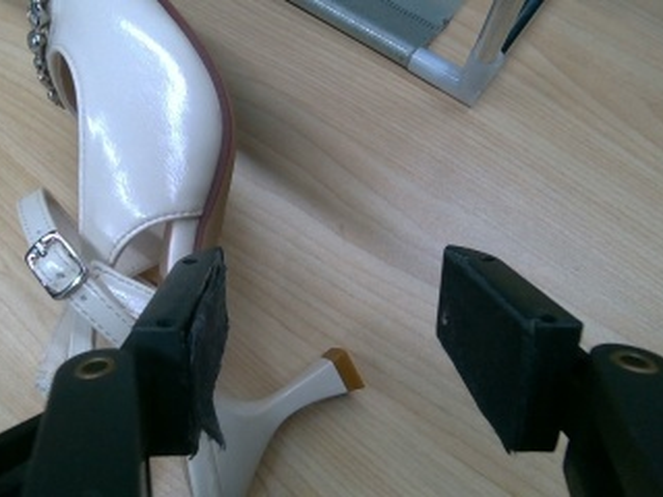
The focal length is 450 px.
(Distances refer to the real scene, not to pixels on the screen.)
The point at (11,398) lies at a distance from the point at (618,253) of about 0.256 m.
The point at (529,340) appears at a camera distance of 0.070 m.
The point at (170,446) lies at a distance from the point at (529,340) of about 0.059 m.
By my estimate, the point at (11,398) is 0.169 m from the camera.
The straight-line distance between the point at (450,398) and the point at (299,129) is 0.133 m.
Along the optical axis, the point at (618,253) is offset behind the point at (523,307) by 0.124 m.
